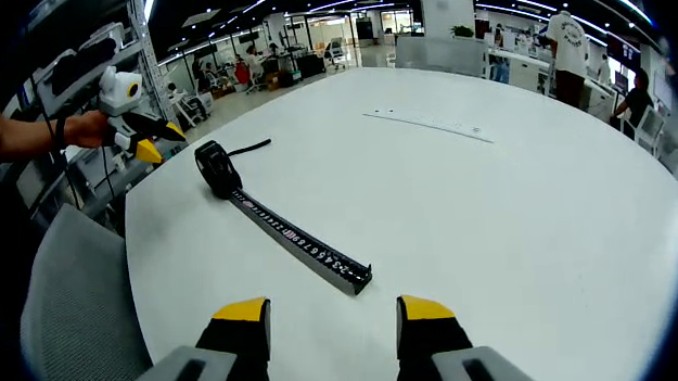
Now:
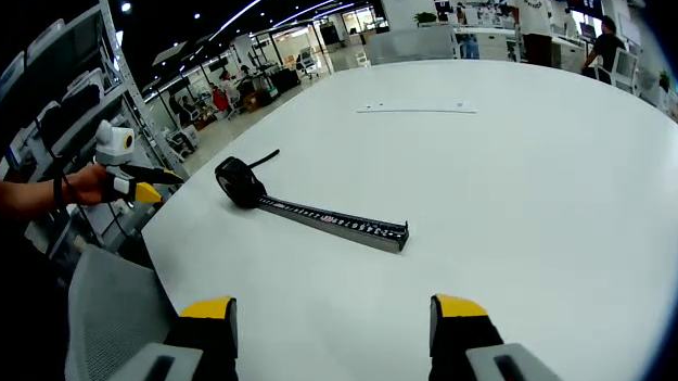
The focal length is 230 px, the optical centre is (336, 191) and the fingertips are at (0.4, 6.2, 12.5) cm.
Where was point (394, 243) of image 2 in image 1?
[350, 285]
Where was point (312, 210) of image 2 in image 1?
[278, 218]
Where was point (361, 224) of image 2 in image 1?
[322, 251]
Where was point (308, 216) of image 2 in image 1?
[272, 225]
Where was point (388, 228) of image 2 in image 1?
[349, 265]
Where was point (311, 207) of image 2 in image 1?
[278, 215]
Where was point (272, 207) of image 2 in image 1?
[242, 204]
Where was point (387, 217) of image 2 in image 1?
[353, 252]
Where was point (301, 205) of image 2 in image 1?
[268, 210]
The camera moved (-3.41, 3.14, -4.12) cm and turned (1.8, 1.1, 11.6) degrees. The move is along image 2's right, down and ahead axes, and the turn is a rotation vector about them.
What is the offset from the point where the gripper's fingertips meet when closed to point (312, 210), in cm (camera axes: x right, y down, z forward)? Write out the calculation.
In image 1: (278, 218)
Lens distortion: small
Corrected for the turn = (278, 218) rotated by (-1.8, -1.1, -11.6) degrees = (280, 237)
Disparity in x = 280 - 312 = -32 px
Pixels from centre = 280 - 336 = -56 px
Depth = (focal length * move right - pixels from centre * move ahead) / disparity = (230 * (-3.41) - (-56) * (-4.12)) / (-32) = (-784.3 - 230.72) / (-32) = -1015.02 / (-32) = 31.7 cm
Right of the camera = (x - centre x) * depth / focal length = (312 - 336) * 31.7 / 230 = -3.3 cm
Down from the camera = (y - centre y) * depth / focal length = (210 - 191) * 31.7 / 230 = 2.6 cm
Offset = (right, down, depth) - fingertips = (-3.3, 2.6, 31.7) - (0.4, 6.2, 12.5) = (-3.7, -3.6, 19.2) cm
Would the fingertips close on that exact spot? no
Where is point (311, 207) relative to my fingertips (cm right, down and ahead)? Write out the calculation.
In image 1: (278, 215)
Lens distortion: small
Corrected for the turn = (278, 215) rotated by (-1.8, -1.1, -11.6) degrees = (280, 234)
Disparity in x = 280 - 311 = -31 px
Pixels from centre = 280 - 336 = -56 px
Depth = (focal length * move right - pixels from centre * move ahead) / disparity = (230 * (-3.41) - (-56) * (-4.12)) / (-31) = (-784.3 - 230.72) / (-31) = -1015.02 / (-31) = 32.7 cm
Right of the camera = (x - centre x) * depth / focal length = (311 - 336) * 32.7 / 230 = -3.6 cm
Down from the camera = (y - centre y) * depth / focal length = (207 - 191) * 32.7 / 230 = 2.3 cm
Offset = (right, down, depth) - fingertips = (-3.6, 2.3, 32.7) - (0.4, 6.2, 12.5) = (-4.0, -3.9, 20.2) cm
Would the fingertips close on that exact spot? no
